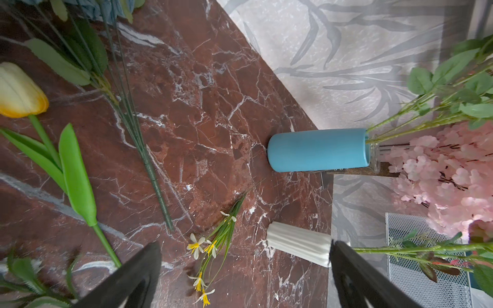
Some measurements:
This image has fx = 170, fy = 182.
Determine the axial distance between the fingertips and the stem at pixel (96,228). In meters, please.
0.08
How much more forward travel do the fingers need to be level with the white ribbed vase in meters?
0.18
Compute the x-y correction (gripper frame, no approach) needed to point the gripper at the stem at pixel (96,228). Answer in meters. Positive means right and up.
-0.17, -0.08
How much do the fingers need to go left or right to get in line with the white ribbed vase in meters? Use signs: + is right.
+0.12
